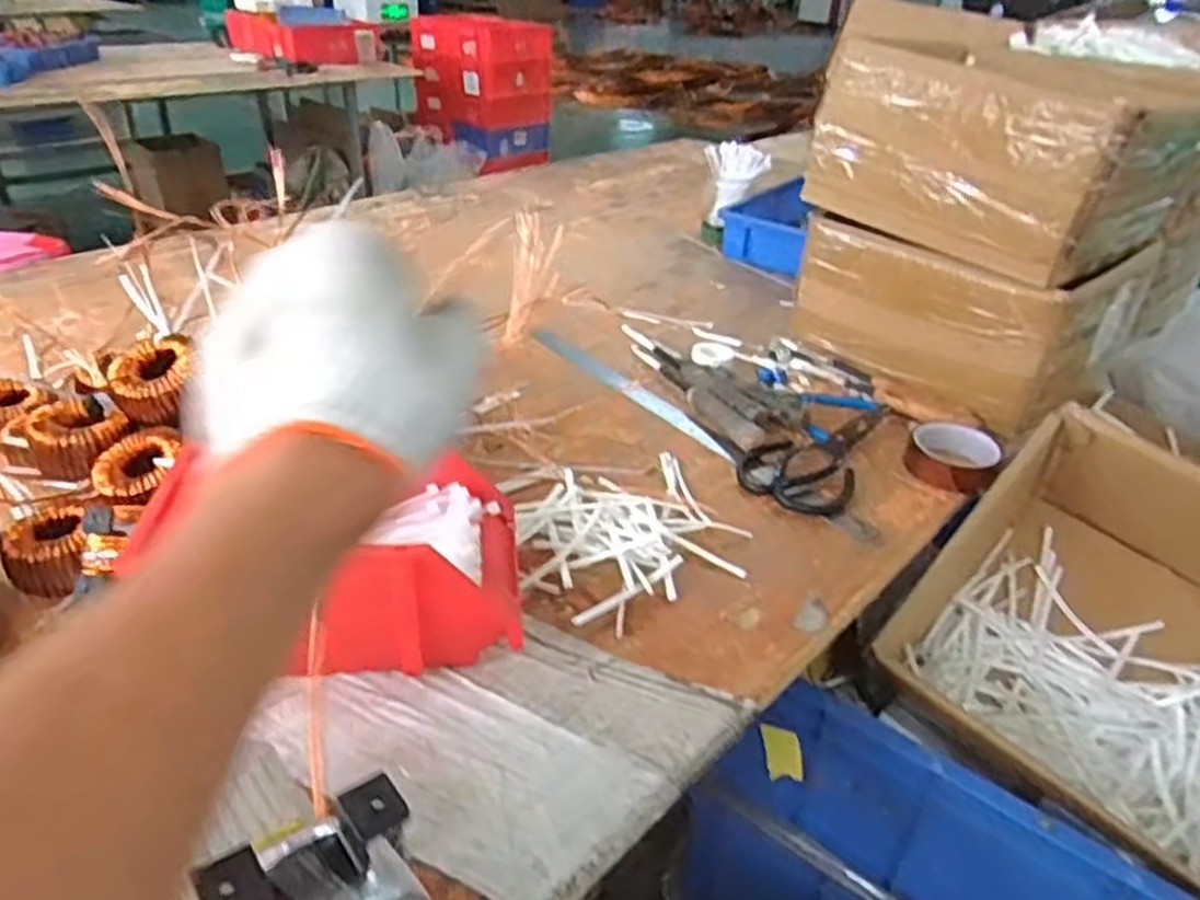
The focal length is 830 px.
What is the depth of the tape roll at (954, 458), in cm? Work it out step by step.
Opposite edges: (907, 444), (999, 469)
Real span ≈ 9.6 cm
Span in pixels = √((999 − 907)² + (469 − 444)²) = 95 px
Distance = focal length × real span / span in pixels = 830 × 9.6 / 95 = 83.9 cm
